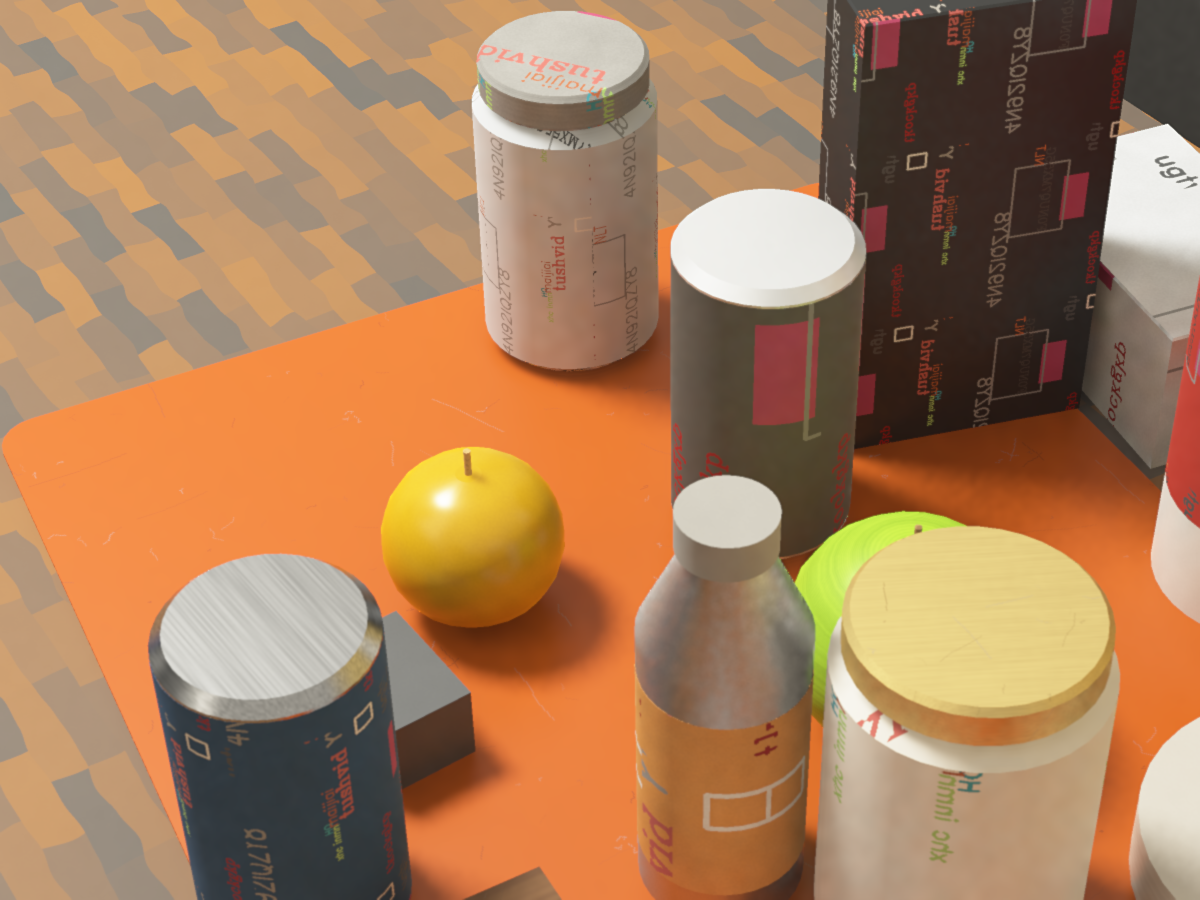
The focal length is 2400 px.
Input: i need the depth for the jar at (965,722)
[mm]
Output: around 635mm
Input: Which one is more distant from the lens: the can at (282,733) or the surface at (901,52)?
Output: the surface at (901,52)
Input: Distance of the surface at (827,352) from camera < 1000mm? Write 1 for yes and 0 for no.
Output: 1
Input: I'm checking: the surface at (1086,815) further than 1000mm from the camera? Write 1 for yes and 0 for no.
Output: 0
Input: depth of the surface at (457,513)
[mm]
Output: around 806mm
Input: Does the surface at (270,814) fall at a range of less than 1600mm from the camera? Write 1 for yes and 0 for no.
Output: 1
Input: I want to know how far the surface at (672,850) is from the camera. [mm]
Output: around 726mm
